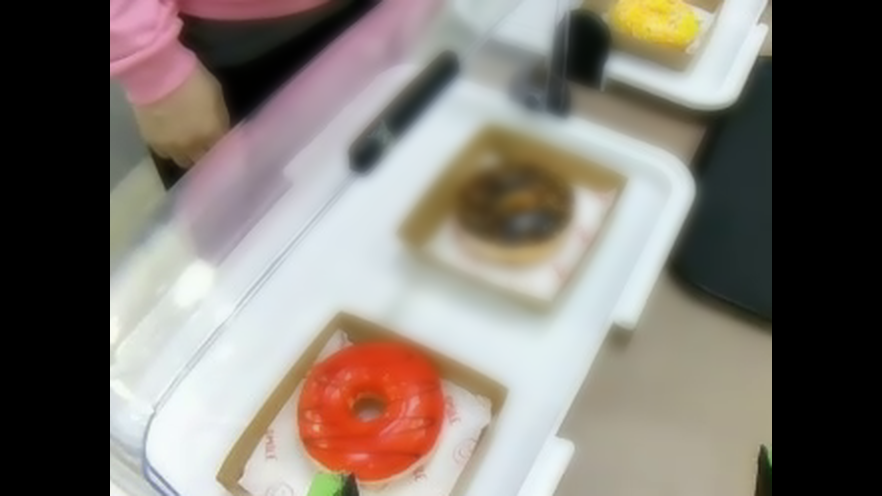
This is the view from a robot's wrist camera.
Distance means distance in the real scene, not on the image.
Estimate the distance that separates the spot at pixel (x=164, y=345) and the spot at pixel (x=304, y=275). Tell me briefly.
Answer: Around 24.2 centimetres.
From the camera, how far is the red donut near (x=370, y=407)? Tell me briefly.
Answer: Maybe 45.1 centimetres.
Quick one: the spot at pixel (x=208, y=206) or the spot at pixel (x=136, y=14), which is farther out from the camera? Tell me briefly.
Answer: The spot at pixel (x=136, y=14) is further.
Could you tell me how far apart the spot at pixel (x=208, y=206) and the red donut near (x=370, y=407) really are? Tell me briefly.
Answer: Close to 17.9 centimetres.
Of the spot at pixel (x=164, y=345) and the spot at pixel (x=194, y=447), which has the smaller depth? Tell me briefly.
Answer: The spot at pixel (x=164, y=345) is closer to the camera.
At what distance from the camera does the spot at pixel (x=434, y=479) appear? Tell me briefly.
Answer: Approximately 43.3 centimetres.
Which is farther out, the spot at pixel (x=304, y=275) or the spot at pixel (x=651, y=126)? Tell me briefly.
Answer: Looks like the spot at pixel (x=651, y=126).
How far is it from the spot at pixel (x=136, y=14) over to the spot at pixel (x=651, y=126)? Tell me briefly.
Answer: Looks like 49.1 centimetres.
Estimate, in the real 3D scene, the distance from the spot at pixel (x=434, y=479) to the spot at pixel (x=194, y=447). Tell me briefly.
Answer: It comes to 16.2 centimetres.
